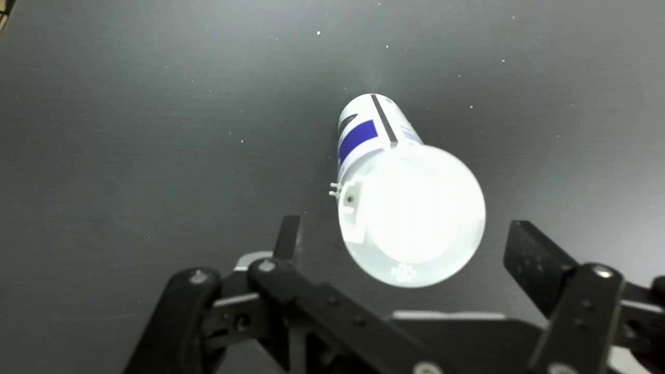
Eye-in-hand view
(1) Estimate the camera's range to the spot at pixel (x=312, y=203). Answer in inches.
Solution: Approximately 15.4in
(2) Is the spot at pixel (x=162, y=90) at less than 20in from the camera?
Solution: Yes
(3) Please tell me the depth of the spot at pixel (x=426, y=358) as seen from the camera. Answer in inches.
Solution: Approximately 2.8in
